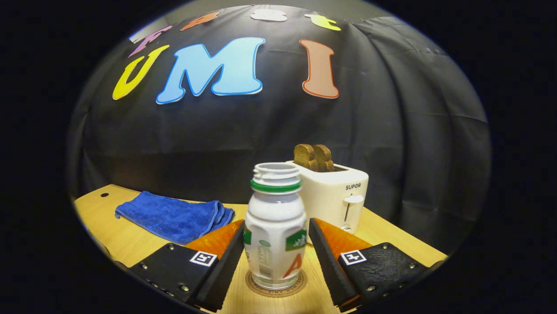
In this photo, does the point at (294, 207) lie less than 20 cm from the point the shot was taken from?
Yep.

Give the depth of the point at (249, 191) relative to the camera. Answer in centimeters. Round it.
45

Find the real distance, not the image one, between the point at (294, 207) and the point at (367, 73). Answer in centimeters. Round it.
72

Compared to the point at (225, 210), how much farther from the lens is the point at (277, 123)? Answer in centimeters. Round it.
11

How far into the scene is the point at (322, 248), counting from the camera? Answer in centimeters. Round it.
9

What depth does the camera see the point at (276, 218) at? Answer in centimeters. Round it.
9

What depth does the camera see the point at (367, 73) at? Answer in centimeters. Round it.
45

